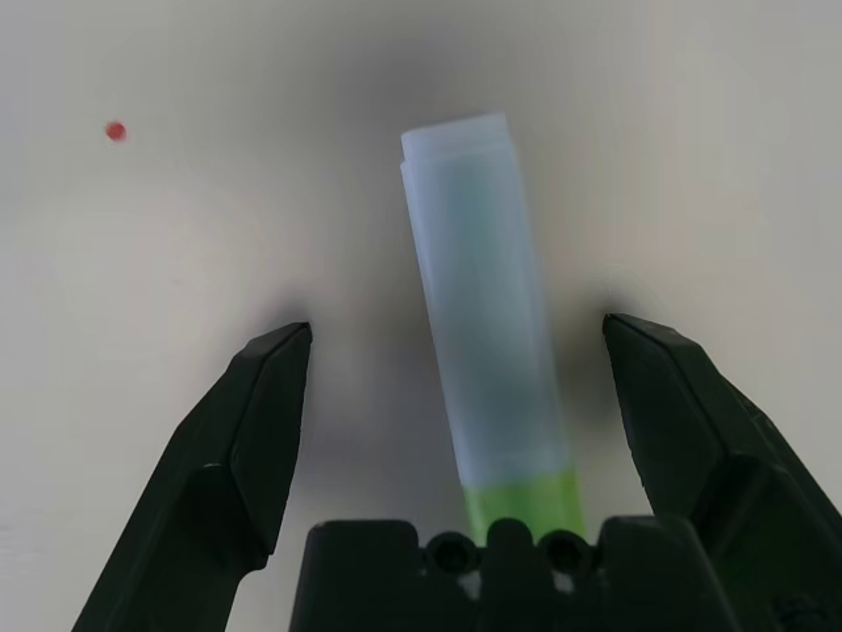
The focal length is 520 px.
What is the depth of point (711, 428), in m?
0.078
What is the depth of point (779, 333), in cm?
11.9
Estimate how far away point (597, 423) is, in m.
0.123
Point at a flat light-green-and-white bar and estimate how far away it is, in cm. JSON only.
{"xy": [484, 356], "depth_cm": 11.6}
